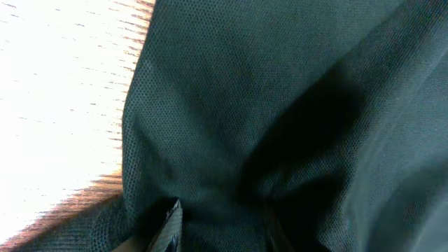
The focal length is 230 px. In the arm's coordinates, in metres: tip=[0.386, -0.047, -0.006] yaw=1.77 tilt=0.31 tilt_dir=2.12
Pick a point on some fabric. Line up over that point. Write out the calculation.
Fabric: at (287, 106)
Spot straight below the gripper: (220, 203)
Offset right in the image ≈ 0.030 m
Offset up in the image ≈ 0.041 m
Image right, in the arm's axes = (cos(yaw), sin(yaw)) = (cos(1.77), sin(1.77)) = (-0.198, 0.980)
Image up, in the arm's axes = (-sin(yaw), cos(yaw)) = (-0.980, -0.198)
Move = offset right × image right + offset up × image up = 0.030 × (-0.198, 0.980) + 0.041 × (-0.980, -0.198) = (-0.046, 0.021) m
Goal = tip + move = (0.386, -0.047) + (-0.046, 0.021) = (0.340, -0.026) m
Length of the move = √((-0.046)² + 0.021²) = 0.051 m
Lined up before the move (within 0.02 m)? 0.051 ≥ 0.02, so no
